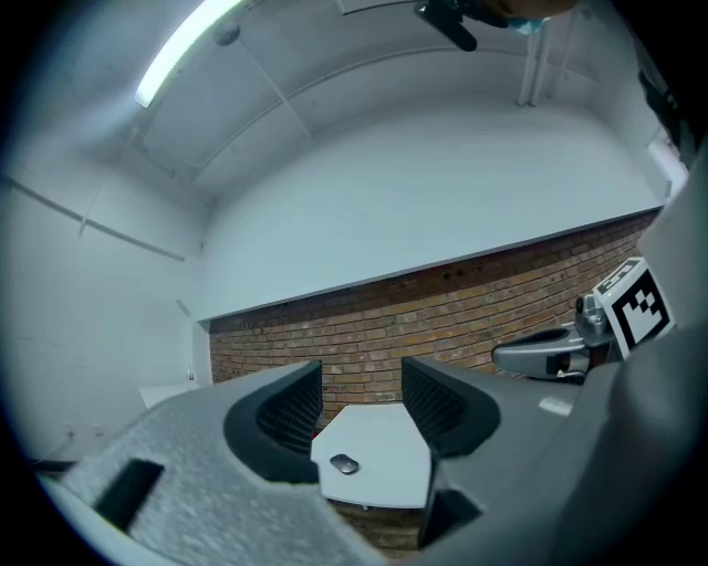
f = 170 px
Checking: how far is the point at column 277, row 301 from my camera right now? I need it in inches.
39.9 inches
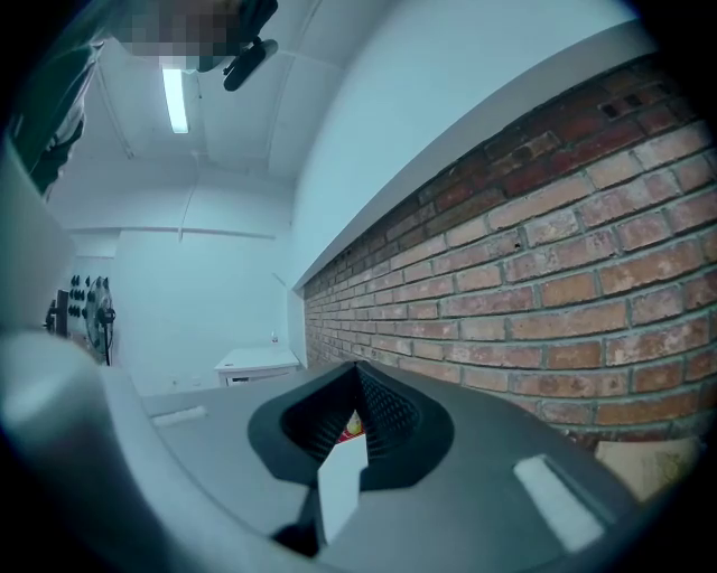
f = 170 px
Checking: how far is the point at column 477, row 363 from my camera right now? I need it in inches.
12.8 inches
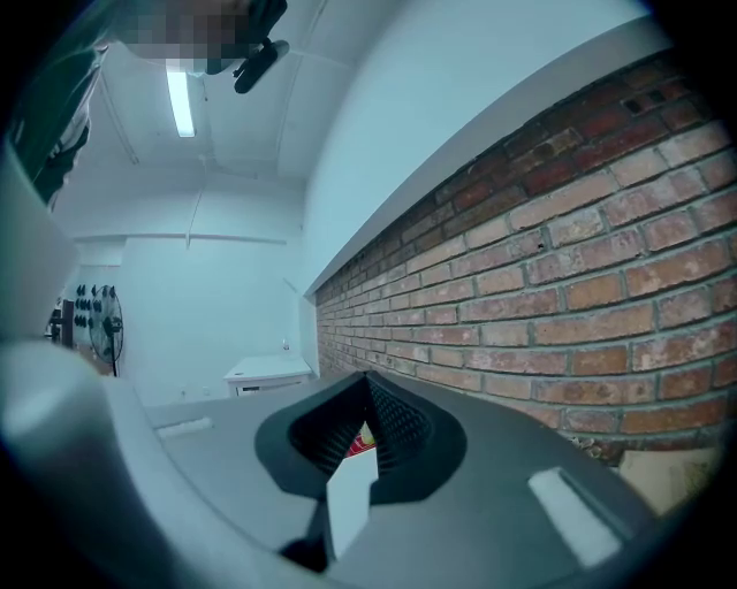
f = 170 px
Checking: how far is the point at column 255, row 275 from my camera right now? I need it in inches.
69.9 inches
